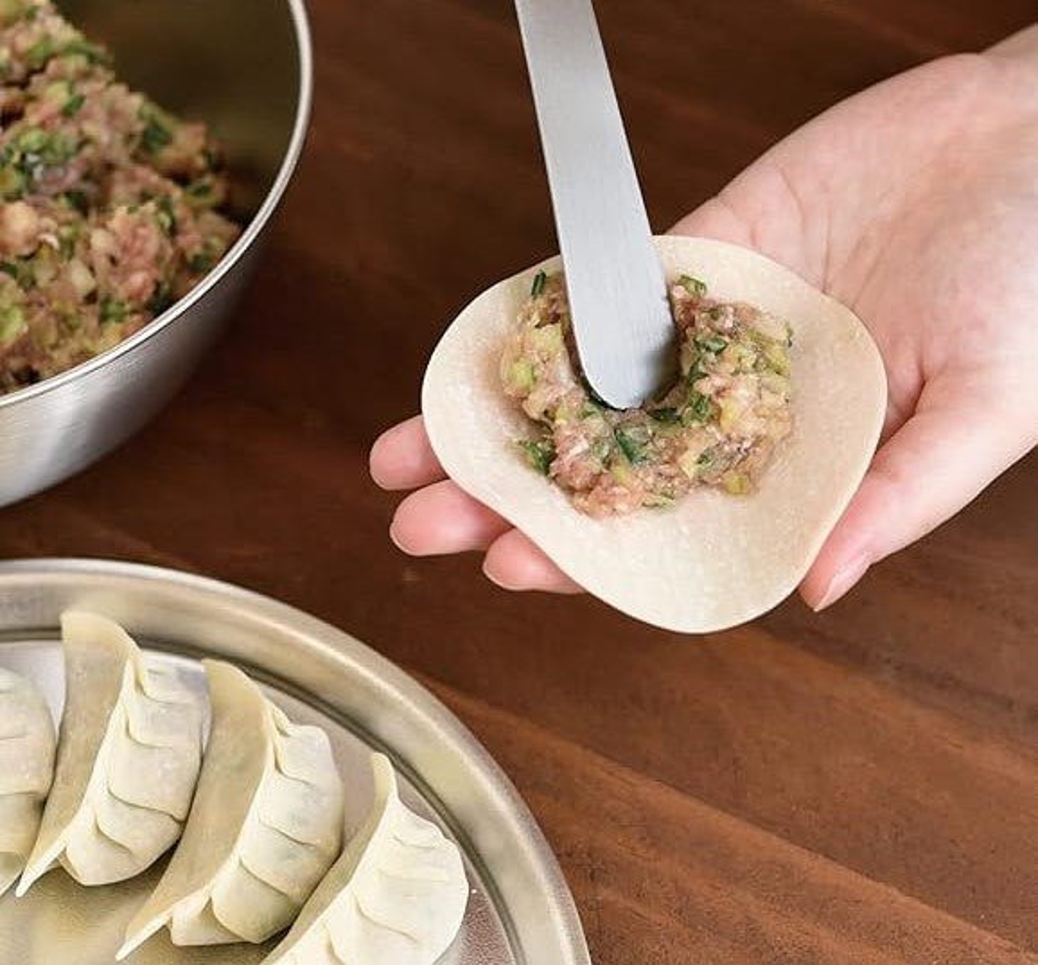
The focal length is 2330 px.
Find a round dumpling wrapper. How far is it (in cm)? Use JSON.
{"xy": [706, 523], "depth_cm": 46.9}
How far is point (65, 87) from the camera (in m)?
0.54
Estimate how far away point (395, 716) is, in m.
0.49
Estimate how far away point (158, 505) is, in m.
0.52
